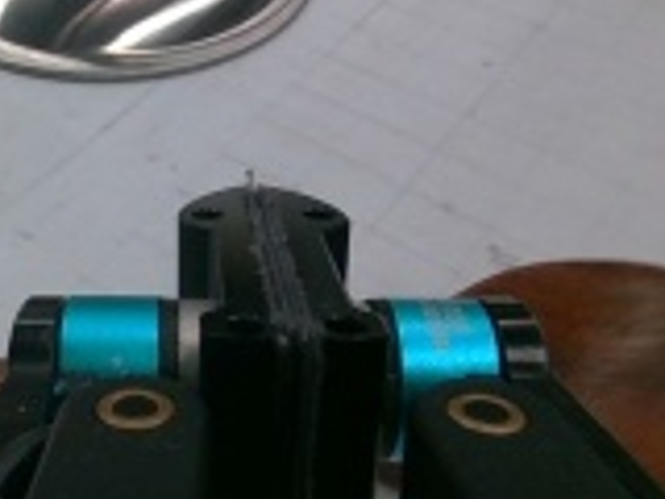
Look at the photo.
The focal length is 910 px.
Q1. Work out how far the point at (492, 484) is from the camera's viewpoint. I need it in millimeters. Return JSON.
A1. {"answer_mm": 62}

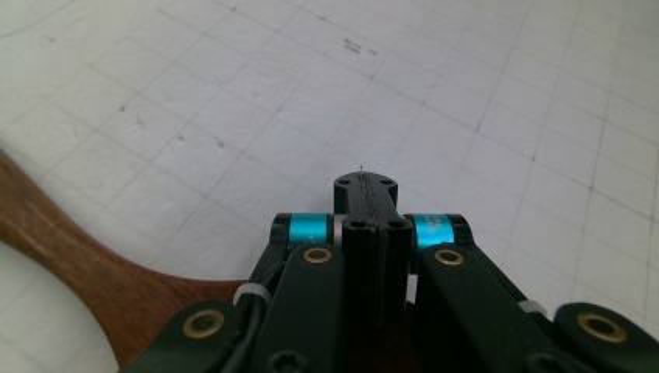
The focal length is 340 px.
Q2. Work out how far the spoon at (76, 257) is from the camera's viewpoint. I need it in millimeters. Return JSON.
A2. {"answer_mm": 86}

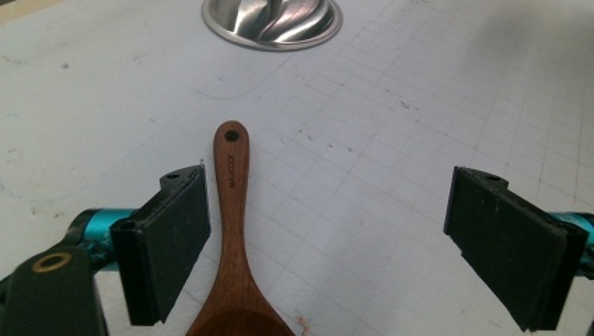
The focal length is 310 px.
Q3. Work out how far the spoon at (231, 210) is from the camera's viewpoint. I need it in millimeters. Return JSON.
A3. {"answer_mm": 171}

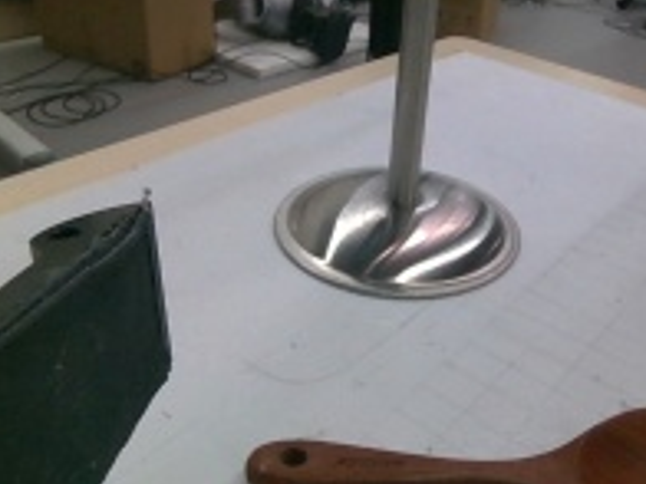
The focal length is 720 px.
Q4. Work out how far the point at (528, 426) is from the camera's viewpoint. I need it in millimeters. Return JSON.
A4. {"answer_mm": 303}

